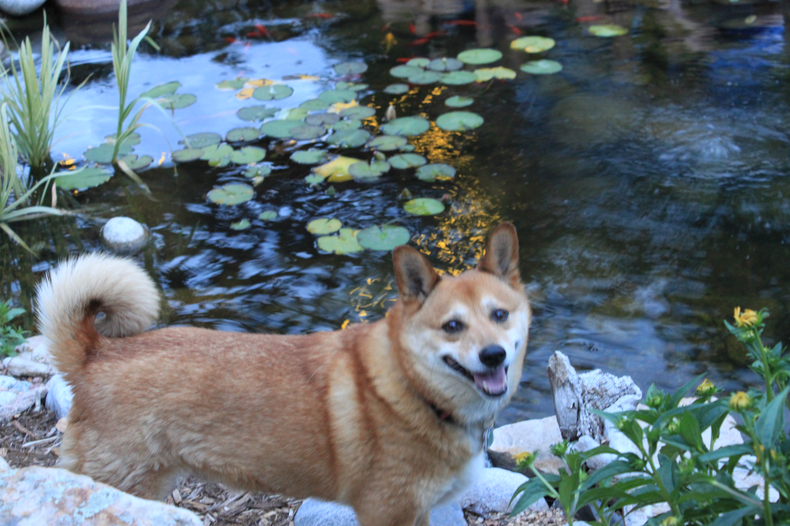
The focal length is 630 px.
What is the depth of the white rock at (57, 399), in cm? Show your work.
Opposite edges: (60, 373), (57, 419)
Real span ≈ 25.1 cm
Apparent span = √((60 − 57)² + (419 − 373)²) = 46 px
Distance from the camera = focal length × real span / apparent span = 630 × 25.1 / 46 = 343.8 cm
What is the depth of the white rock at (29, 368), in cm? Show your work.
Opposite edges: (4, 366), (51, 367)
Real span ≈ 29.0 cm
Apparent span = √((51 − 4)² + (367 − 366)²) = 47 px
Distance from the camera = focal length × real span / apparent span = 630 × 29.0 / 47 = 388.7 cm
